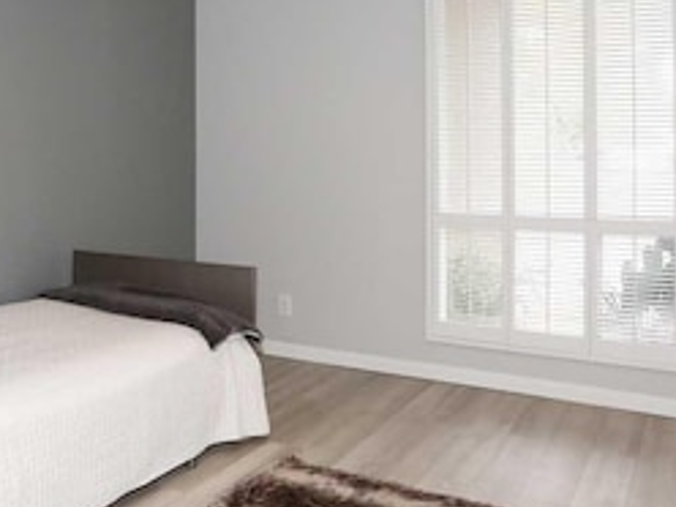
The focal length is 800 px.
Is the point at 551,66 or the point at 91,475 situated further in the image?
the point at 551,66

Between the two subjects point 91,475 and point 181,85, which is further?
point 181,85

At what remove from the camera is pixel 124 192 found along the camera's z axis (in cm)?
454

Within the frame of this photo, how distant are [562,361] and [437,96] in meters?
1.52

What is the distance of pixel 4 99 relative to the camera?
366 centimetres

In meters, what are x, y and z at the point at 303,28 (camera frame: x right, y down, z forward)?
(-0.22, -1.38, 4.85)

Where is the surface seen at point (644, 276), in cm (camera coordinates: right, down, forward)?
(144, 8, 433)

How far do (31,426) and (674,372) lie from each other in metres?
3.14

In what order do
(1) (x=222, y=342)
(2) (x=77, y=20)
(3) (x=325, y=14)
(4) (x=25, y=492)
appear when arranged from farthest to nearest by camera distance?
1. (3) (x=325, y=14)
2. (2) (x=77, y=20)
3. (1) (x=222, y=342)
4. (4) (x=25, y=492)

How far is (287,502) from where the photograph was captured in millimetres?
3052

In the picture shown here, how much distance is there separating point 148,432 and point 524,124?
2589 millimetres

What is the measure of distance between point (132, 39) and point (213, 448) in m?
2.38

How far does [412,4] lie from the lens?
15.0 ft

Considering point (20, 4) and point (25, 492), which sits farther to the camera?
point (20, 4)

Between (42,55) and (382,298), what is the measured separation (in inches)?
93.0

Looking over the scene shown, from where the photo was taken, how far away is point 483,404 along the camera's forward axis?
4.37m

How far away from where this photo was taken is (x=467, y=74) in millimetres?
4533

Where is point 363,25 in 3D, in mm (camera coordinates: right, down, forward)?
(138, -1344, 4706)

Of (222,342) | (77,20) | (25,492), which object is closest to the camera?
(25,492)

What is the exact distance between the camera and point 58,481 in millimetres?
2562

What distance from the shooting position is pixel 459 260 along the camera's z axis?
15.3 feet

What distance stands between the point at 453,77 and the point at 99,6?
2.01 metres

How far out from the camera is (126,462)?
9.46ft
